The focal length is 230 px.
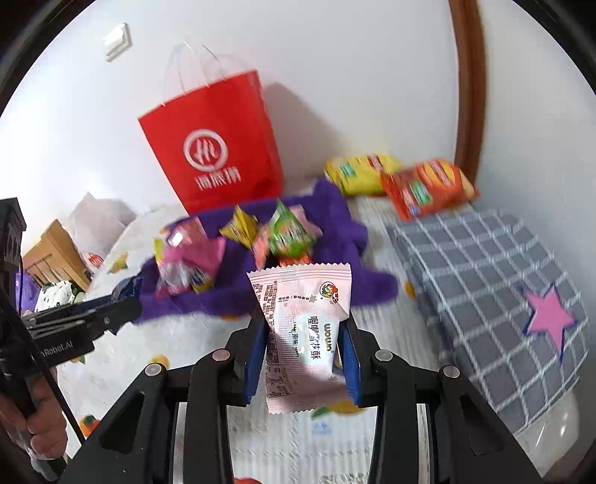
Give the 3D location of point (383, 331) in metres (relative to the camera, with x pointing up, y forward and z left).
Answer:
(-0.087, 0.235, -0.091)

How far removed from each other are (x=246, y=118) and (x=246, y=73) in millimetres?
82

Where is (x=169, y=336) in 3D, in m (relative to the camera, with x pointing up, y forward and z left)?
(-0.117, 0.270, 0.189)

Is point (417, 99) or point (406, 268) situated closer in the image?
point (406, 268)

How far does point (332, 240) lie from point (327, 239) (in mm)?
10

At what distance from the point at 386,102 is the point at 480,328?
1.561 feet

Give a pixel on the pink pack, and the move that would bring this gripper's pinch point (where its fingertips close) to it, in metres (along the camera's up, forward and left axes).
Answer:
(304,328), offset (0.004, -0.034, 0.001)

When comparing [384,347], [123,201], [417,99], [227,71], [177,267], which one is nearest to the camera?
[384,347]

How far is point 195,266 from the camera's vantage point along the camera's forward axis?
0.28 metres

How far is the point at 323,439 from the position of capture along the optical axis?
0.16 metres

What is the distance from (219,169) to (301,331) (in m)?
0.39

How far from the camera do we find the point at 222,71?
1.139 feet

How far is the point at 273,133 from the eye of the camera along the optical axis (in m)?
0.46

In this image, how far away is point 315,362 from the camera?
92 millimetres

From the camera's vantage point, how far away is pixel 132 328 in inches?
11.25

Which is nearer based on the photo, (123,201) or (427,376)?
(427,376)

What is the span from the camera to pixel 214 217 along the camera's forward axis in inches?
16.67

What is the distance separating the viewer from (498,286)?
0.21 meters
